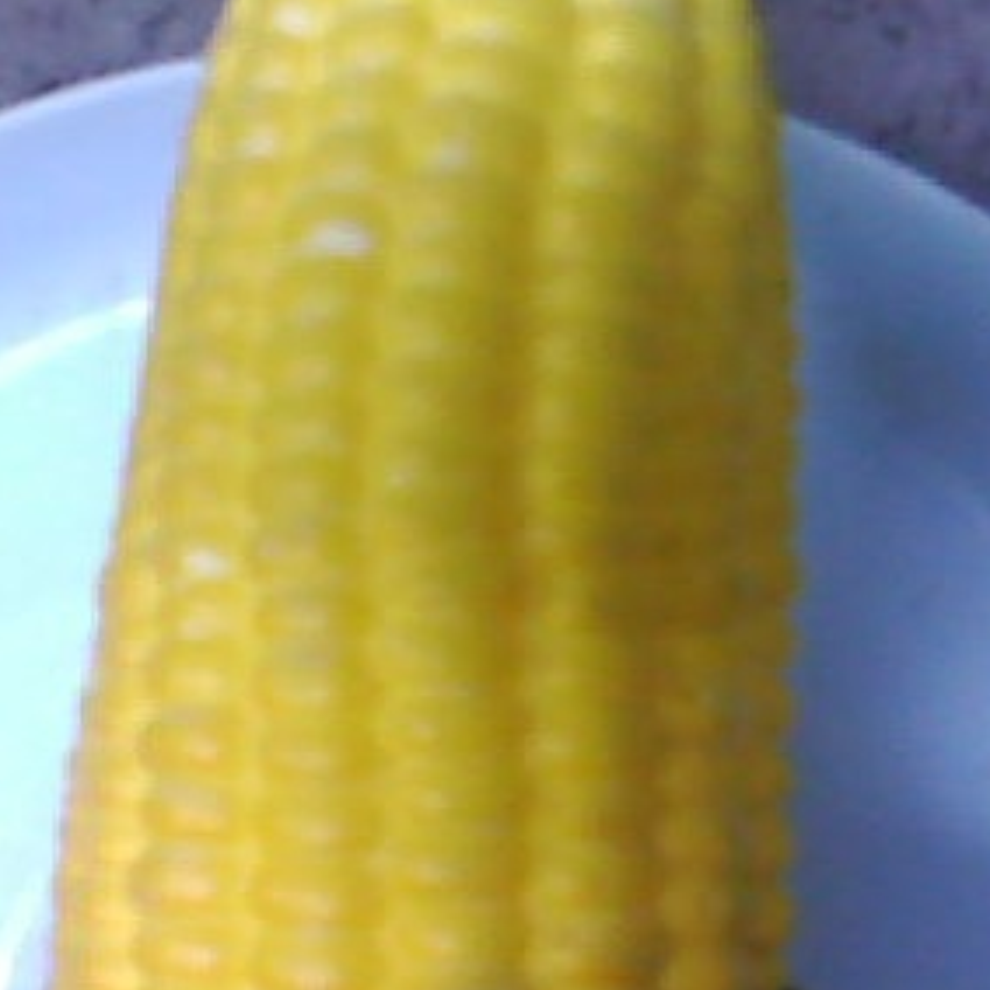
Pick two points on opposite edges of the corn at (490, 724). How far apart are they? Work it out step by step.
Real size ≈ 4.3 cm
Endpoints: (85, 720), (785, 727)
Size in the image = √((785 - 85)² + (727 - 720)²) = 700 px
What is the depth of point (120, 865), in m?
0.101
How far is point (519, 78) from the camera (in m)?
0.103
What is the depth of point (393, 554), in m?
0.097
